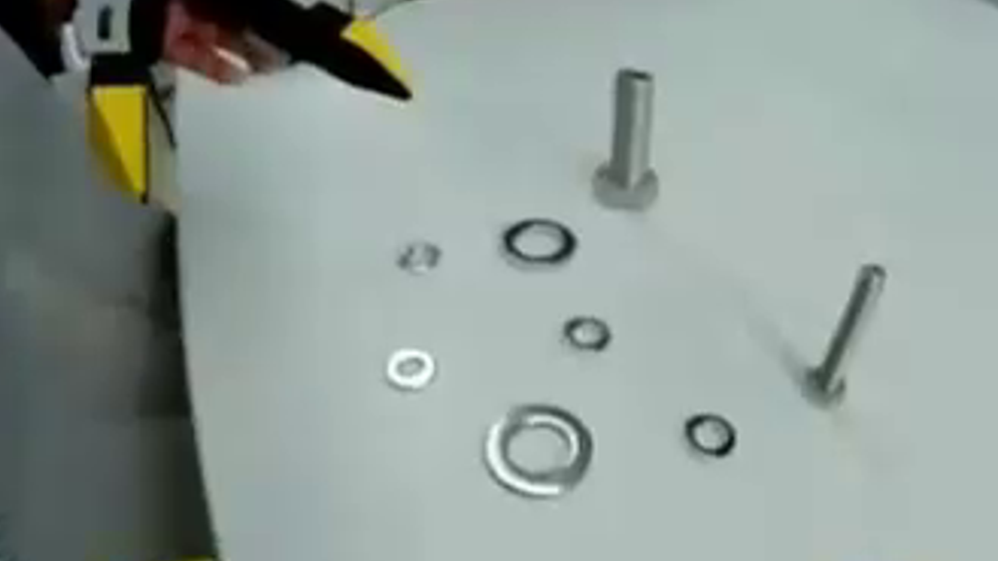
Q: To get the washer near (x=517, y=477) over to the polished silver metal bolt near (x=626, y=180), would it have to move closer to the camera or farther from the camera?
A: farther
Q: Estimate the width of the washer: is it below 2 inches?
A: Yes
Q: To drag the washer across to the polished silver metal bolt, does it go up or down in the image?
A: up
